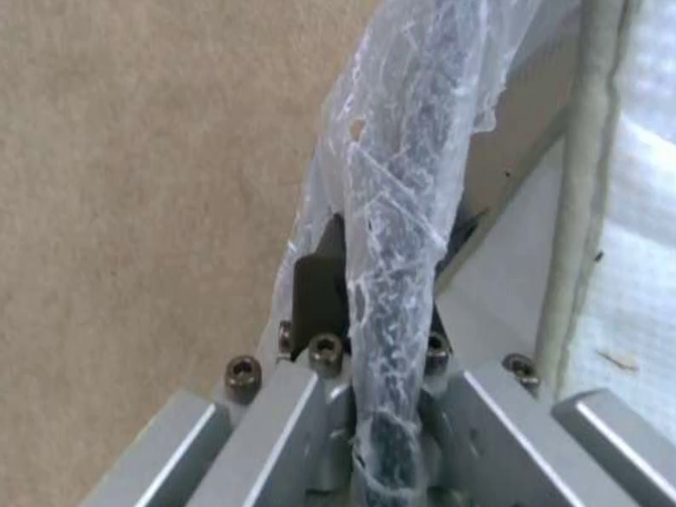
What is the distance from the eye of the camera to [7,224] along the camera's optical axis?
1.120 feet

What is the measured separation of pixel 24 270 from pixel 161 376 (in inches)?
5.41

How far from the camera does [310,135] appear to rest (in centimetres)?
42.7

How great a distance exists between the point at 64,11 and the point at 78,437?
31.0cm

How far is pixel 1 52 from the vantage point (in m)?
0.37

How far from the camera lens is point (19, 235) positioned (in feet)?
1.12

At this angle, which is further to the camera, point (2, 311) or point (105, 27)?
point (105, 27)

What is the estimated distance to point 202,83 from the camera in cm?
41.1

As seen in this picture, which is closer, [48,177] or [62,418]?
[62,418]

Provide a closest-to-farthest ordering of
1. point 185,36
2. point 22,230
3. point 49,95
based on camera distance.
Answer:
point 22,230 → point 49,95 → point 185,36

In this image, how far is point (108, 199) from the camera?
0.37 meters

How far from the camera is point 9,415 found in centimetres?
31.4

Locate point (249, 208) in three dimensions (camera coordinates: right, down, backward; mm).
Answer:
(-86, -33, -396)

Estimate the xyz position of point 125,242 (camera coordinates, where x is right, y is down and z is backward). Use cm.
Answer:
(-19.3, -0.8, -36.3)

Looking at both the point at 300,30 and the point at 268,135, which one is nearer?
the point at 268,135

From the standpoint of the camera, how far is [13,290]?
33.3cm

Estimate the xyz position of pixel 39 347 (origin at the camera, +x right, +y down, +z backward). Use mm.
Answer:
(-251, 59, -329)

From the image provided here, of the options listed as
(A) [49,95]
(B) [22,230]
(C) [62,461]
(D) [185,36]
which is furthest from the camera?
(D) [185,36]

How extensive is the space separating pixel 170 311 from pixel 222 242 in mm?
66

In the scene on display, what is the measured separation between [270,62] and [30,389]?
12.53 inches

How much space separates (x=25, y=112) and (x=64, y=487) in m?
0.26

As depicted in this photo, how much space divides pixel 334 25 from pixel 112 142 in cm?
25.2

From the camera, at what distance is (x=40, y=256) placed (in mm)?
343
